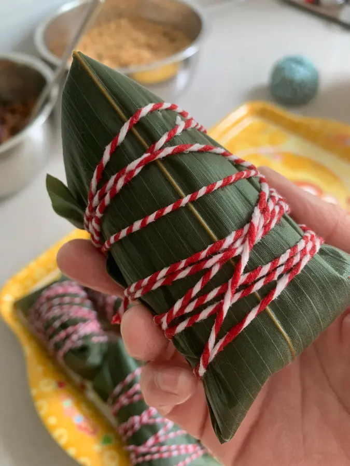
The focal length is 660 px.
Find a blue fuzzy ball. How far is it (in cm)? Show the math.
Location: (294, 81)
Endpoints: (282, 103), (306, 58)
Apparent size = √((306 - 282)² + (103 - 58)²) = 51 px
True size ≈ 5.0 cm
Depth = focal length × true size / apparent size = 660 × 5.0 / 51 = 64.7 cm
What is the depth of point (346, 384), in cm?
40.6
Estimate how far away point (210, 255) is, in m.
0.35
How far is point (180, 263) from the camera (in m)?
0.35
